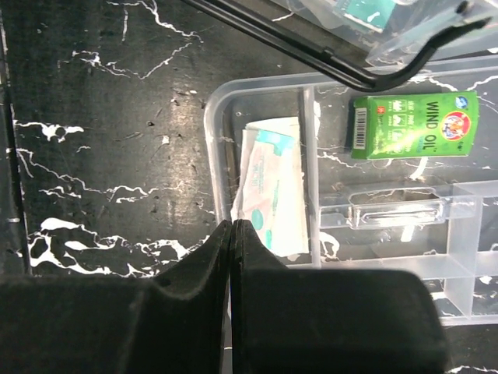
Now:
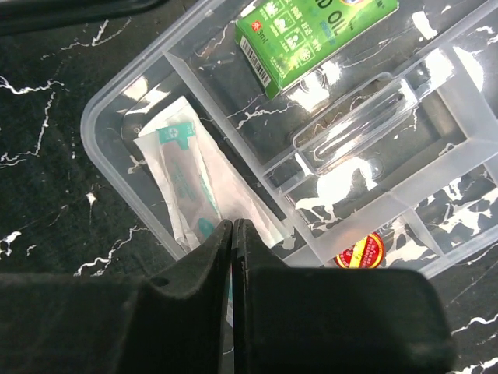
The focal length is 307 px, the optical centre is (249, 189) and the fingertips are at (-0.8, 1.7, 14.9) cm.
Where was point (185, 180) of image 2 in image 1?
[263, 176]
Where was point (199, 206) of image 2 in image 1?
[262, 200]
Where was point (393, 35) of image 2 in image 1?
[448, 163]
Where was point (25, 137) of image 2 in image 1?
[141, 60]
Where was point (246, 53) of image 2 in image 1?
[357, 117]
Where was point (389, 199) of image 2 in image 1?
[378, 265]
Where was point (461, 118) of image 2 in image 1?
[453, 239]
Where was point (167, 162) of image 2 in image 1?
[256, 156]
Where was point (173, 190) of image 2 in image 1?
[249, 178]
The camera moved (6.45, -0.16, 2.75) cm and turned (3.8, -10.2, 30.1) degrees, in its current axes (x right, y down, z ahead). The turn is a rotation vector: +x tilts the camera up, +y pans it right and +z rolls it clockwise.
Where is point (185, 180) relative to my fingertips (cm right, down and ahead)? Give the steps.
In image 1: (263, 176)
Lens distortion: small
Corrected for the turn = (263, 176) rotated by (-3.8, 10.2, -30.1) degrees = (313, 176)
Shift in x = 313 - 185 = 128 px
Pixels from centre = 313 - 249 = 64 px
Depth = (focal length * move right - pixels from centre * move ahead) / shift = (307 * 6.45 - 64 * 2.75) / 128 = (1980.15 - 176) / 128 = 1804.15 / 128 = 14.1 cm
Right of the camera = (x - centre x) * depth / focal length = (185 - 249) * 14.1 / 307 = -2.9 cm
Down from the camera = (y - centre y) * depth / focal length = (180 - 189) * 14.1 / 307 = -0.4 cm
From the fingertips = (right, down, depth) - fingertips = (-2.9, -0.4, 14.1) - (-0.8, 1.7, 14.9) = (-2.1, -2.1, -0.8) cm
Would closing now pinch that exact spot? no
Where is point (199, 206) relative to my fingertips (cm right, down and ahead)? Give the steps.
In image 1: (262, 200)
Lens distortion: small
Corrected for the turn = (262, 200) rotated by (-3.8, 10.2, -30.1) degrees = (325, 198)
Shift in x = 325 - 199 = 126 px
Pixels from centre = 325 - 249 = 76 px
Depth = (focal length * move right - pixels from centre * move ahead) / shift = (307 * 6.45 - 76 * 2.75) / 126 = (1980.15 - 209) / 126 = 1771.15 / 126 = 14.1 cm
Right of the camera = (x - centre x) * depth / focal length = (199 - 249) * 14.1 / 307 = -2.3 cm
Down from the camera = (y - centre y) * depth / focal length = (206 - 189) * 14.1 / 307 = 0.8 cm
From the fingertips = (right, down, depth) - fingertips = (-2.3, 0.8, 14.1) - (-0.8, 1.7, 14.9) = (-1.5, -0.9, -0.8) cm
Would closing now pinch that exact spot? maybe
